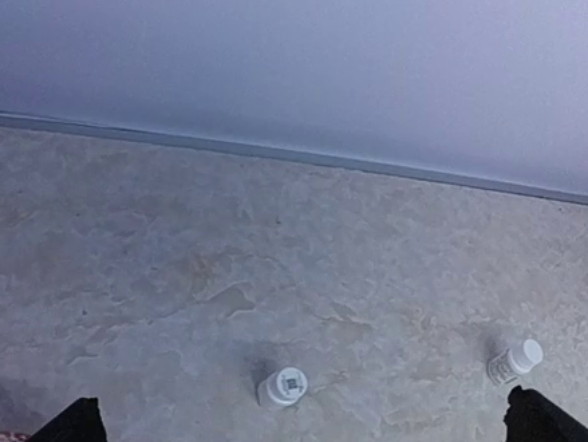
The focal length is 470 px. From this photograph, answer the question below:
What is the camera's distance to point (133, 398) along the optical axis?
348 millimetres

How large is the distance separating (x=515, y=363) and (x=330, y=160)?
1.110 ft

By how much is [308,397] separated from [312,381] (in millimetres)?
17

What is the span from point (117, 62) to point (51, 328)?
283 millimetres

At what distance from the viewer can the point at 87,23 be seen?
420mm

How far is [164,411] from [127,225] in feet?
0.603

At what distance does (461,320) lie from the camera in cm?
50.8

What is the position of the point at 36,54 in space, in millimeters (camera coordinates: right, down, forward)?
(-277, -175, 434)

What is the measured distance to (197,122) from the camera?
0.551 m

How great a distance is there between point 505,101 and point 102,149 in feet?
1.695

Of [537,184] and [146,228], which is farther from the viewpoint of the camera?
[537,184]

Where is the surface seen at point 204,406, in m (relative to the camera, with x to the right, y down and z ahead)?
(-0.073, 0.152, 0.364)

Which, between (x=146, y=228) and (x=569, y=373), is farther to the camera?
(x=569, y=373)

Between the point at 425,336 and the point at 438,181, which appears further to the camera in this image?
the point at 438,181

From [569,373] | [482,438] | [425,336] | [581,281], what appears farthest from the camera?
[581,281]

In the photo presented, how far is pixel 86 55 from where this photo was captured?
0.449 metres

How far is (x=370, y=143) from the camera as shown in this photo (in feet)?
2.042

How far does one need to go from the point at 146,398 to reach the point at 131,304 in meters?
0.086

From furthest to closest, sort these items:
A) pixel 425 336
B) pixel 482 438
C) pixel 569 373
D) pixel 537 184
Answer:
pixel 537 184 → pixel 569 373 → pixel 425 336 → pixel 482 438

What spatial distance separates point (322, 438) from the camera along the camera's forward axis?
37.8 cm

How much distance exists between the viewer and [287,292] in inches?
18.04

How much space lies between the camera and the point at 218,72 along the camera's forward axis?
0.498 metres

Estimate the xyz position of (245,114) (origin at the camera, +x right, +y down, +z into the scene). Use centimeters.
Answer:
(-5.8, -12.6, 55.2)
